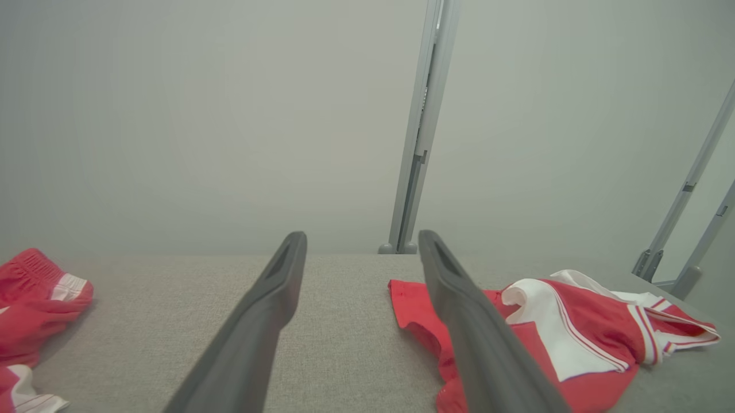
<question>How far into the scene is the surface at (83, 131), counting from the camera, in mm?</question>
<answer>524</answer>
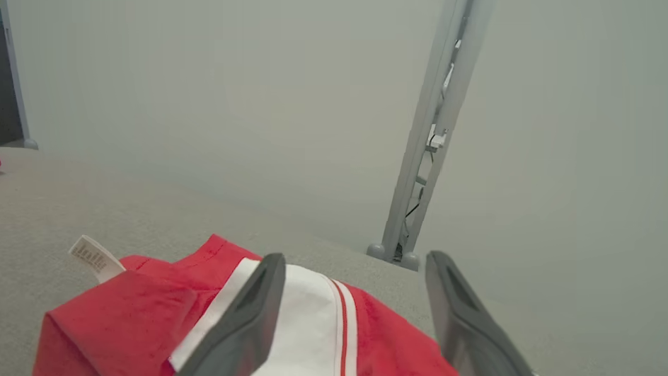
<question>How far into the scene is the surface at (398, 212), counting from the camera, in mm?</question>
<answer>698</answer>
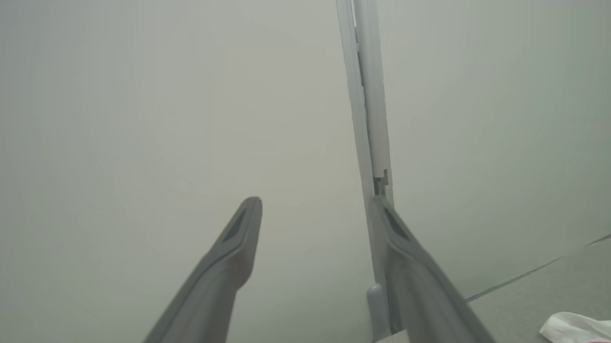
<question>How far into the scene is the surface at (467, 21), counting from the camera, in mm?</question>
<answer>526</answer>
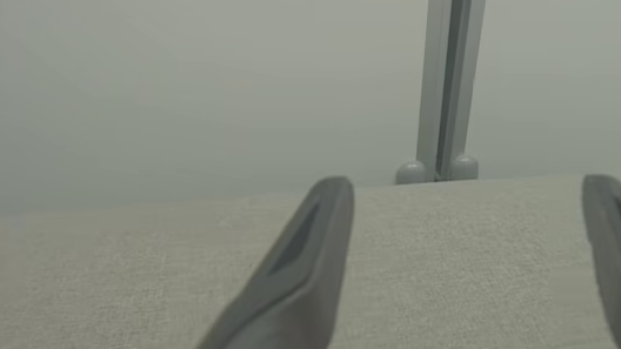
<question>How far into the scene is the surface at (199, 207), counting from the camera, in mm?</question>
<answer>416</answer>
